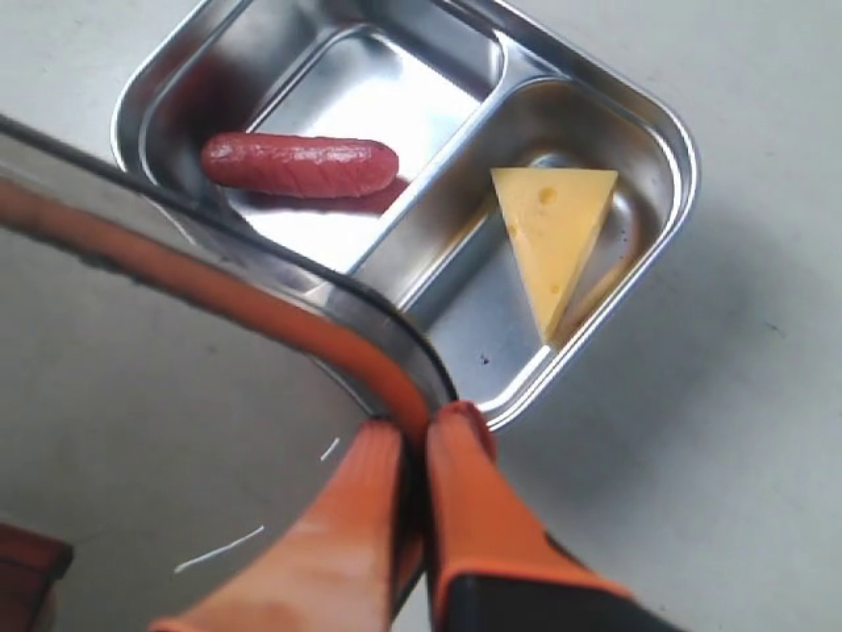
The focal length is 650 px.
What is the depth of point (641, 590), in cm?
24.9
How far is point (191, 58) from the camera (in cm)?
29.6
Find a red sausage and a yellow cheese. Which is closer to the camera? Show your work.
Red sausage: pixel (300, 163), depth ≈ 29.8 cm
Yellow cheese: pixel (553, 231), depth ≈ 25.8 cm
Depths: 25.8 < 29.8
Answer: yellow cheese
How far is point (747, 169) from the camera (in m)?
0.283
